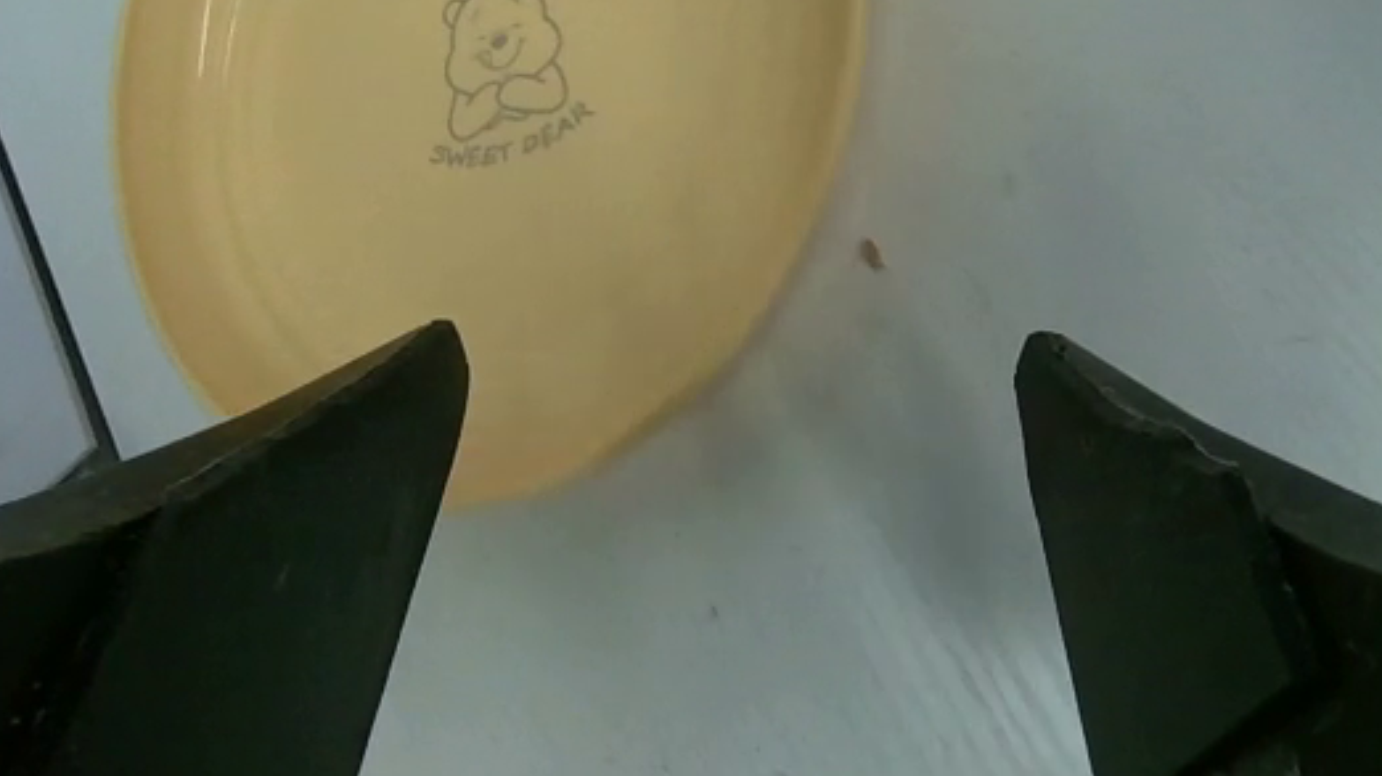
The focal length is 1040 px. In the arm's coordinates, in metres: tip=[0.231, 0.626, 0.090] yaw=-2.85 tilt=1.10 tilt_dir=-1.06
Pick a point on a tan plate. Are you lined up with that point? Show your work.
Tan plate: at (491, 41)
Going straight down, the gripper lands at: (868, 372)
Error right in the picture ≈ -0.088 m
Error up in the picture ≈ 0.076 m
Picture right, in the arm's axes = (cos(yaw), sin(yaw)) = (cos(-2.85), sin(-2.85)) = (-0.958, -0.287)
Picture up, in the arm's axes = (-sin(yaw), cos(yaw)) = (0.287, -0.958)
Move = error right · picture right + error up · picture up = -0.088 · (-0.958, -0.287) + 0.076 · (0.287, -0.958) = (0.106, -0.048) m
New position = tip + move = (0.231, 0.626) + (0.106, -0.048) = (0.337, 0.578) m
Length of the move = √(0.106² + (-0.048)²) = 0.116 m
Lined up (within 0.02 m)? 0.116 ≥ 0.02, so no
